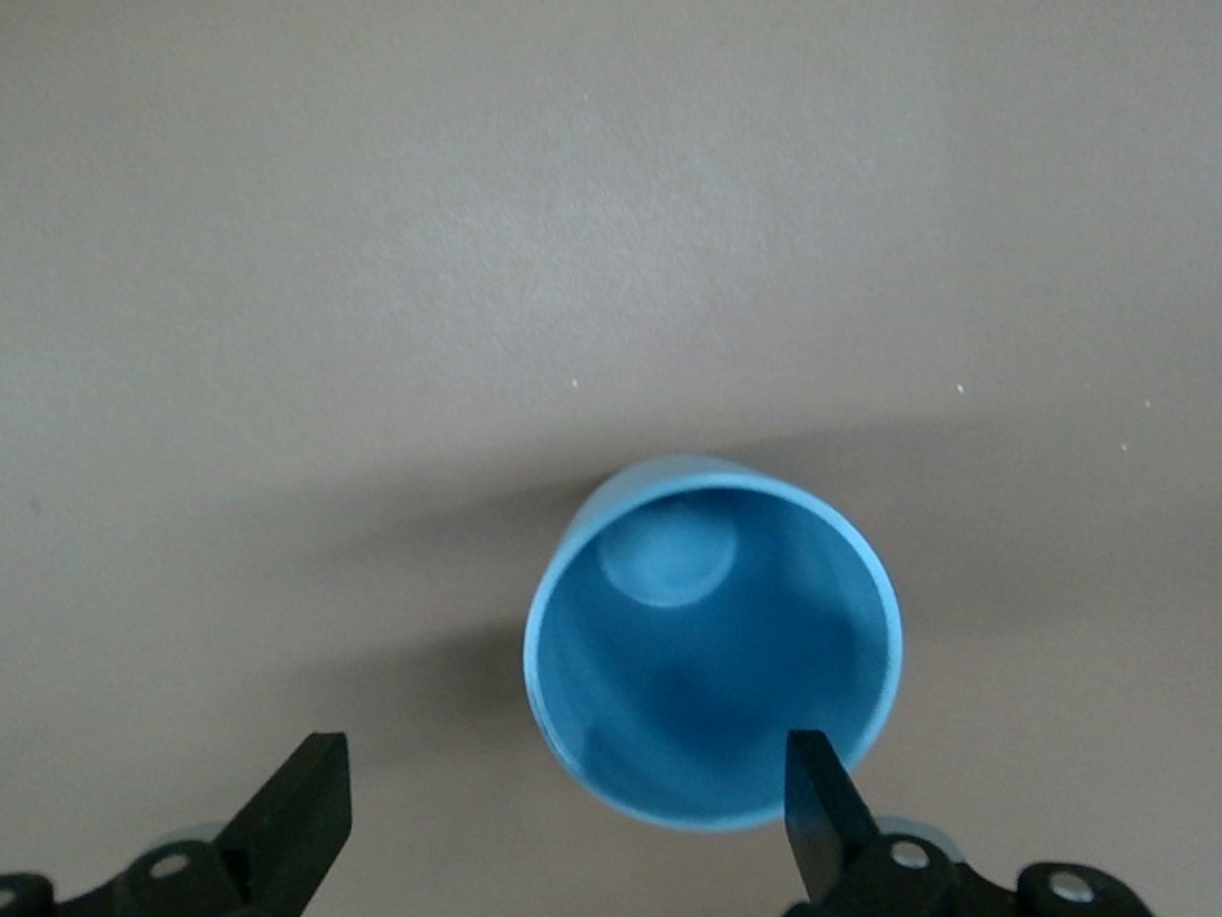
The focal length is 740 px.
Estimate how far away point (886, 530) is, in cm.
25.2
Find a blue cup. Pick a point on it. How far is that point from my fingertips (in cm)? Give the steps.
Where the fingertips would meet: at (570, 746), depth ≈ 16.4 cm
Blue cup: at (715, 612), depth ≈ 24.4 cm
Ahead = object depth - fingertip depth = 24.4 - 16.4 = 8.0 cm
Right of the fingertips ≈ 4.3 cm
Down from the fingertips ≈ -1.4 cm
Total distance = √(ahead² + right² + down²) = √(8.0² + 4.3² + (-1.4)²) = 9.2 cm
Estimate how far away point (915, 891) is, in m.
0.10
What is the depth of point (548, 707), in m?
0.17
